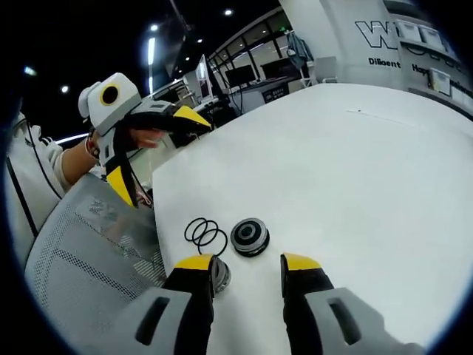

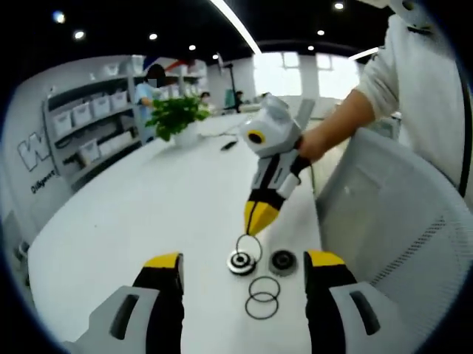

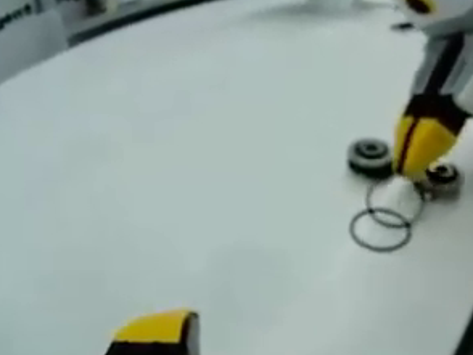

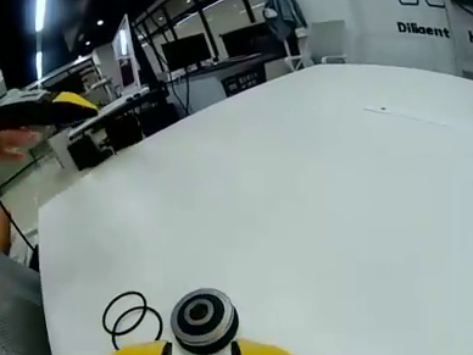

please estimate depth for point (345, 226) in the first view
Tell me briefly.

Close to 5.5 inches.

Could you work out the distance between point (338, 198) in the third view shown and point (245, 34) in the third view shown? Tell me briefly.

22.7 inches

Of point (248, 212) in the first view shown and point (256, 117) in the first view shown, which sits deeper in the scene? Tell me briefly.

The more distant is point (256, 117) in the first view shown.

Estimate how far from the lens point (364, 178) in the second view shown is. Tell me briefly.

That's 8.5 inches.

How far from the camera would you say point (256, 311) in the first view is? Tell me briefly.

It's about 4.3 inches away.

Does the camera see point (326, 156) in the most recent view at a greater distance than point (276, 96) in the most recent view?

no

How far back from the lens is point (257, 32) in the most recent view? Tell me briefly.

That's 110.9 inches.

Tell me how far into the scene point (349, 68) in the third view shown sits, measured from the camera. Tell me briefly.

That's 19.2 inches.

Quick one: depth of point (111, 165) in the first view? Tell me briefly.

Roughly 5.1 inches.

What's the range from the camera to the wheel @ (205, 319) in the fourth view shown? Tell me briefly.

5.4 inches, roughly.

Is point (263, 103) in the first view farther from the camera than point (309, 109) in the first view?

yes

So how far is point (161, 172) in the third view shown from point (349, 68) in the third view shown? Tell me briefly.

Roughly 13.1 inches in a straight line.

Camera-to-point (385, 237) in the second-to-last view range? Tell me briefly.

Somewhere near 8.8 inches.

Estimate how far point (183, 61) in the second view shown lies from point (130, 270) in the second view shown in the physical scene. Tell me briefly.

approx 175.4 inches

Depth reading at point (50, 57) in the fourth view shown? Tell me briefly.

Looks like 140.8 inches.

